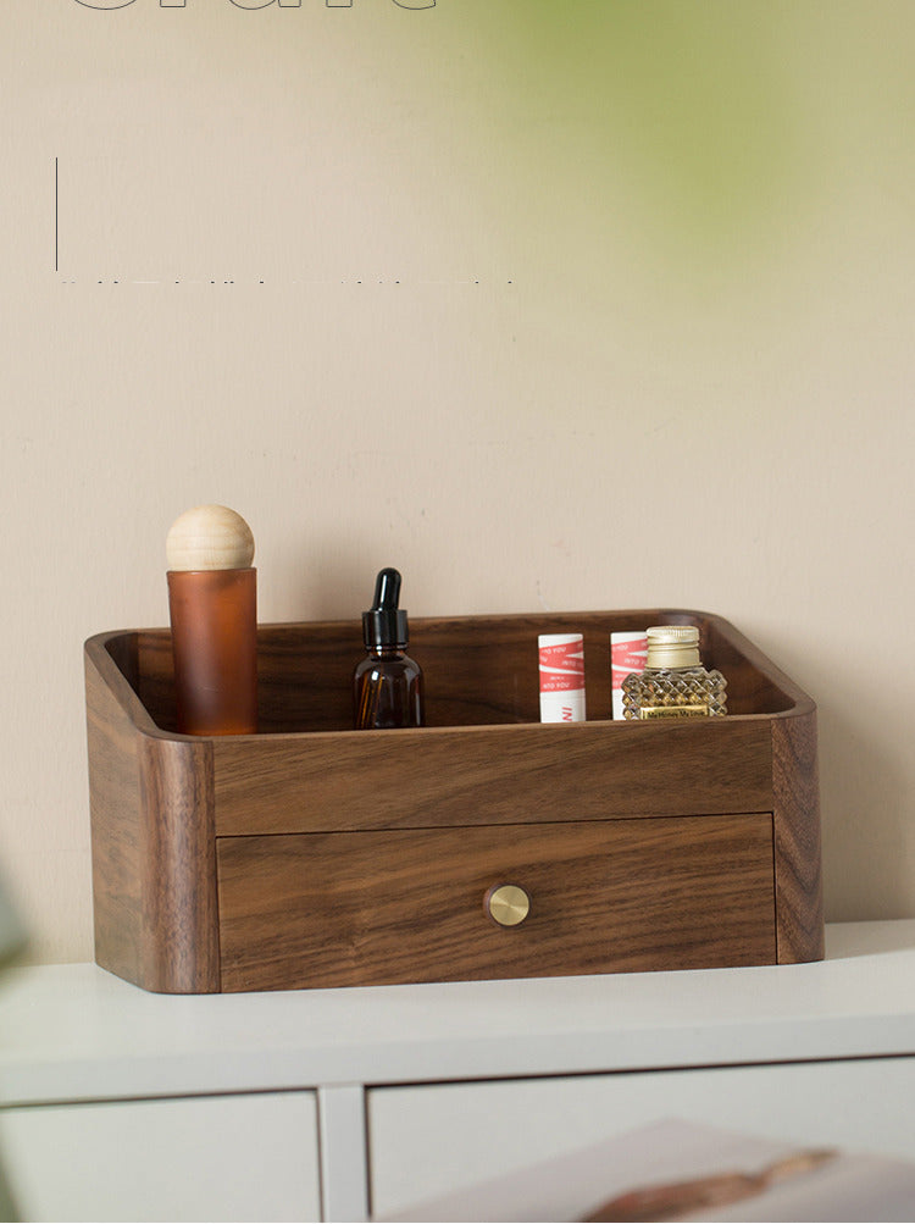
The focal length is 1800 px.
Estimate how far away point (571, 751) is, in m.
0.729
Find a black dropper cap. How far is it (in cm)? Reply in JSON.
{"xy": [386, 615], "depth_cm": 79.4}
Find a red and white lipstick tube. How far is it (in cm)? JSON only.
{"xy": [561, 677], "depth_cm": 81.1}
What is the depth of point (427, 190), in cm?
86.4
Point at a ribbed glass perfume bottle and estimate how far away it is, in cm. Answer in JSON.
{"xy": [674, 680], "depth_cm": 78.0}
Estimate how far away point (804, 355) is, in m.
0.880
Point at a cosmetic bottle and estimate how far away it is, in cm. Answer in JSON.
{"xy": [212, 621], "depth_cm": 78.1}
